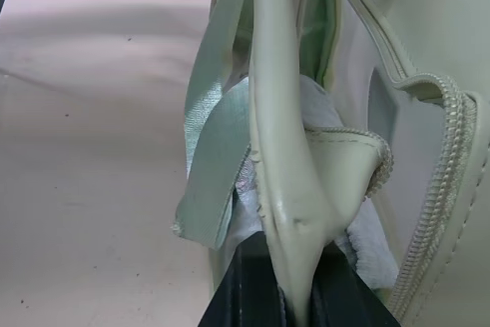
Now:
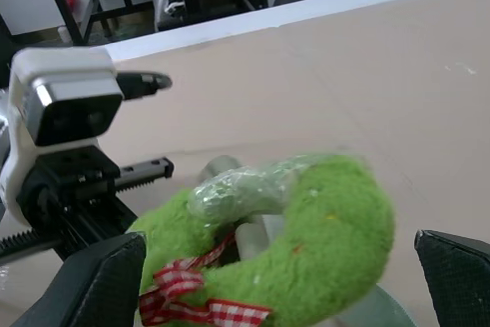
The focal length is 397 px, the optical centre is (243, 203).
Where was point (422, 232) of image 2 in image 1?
out of view
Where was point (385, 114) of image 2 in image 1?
hidden
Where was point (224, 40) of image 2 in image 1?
out of view
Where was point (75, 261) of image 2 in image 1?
on the gripper
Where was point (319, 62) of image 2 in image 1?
out of view
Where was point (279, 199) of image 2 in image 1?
out of view
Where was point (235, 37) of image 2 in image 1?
out of view
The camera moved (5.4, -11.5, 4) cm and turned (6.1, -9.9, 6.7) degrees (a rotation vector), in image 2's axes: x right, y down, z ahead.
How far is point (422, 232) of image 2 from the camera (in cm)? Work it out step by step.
Match in image 1: out of view, so can't triangulate
Depth by eye ≈ 9.7 cm
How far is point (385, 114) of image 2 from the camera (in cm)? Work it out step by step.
Match in image 1: hidden, so can't triangulate
Depth by eye ≈ 42.6 cm
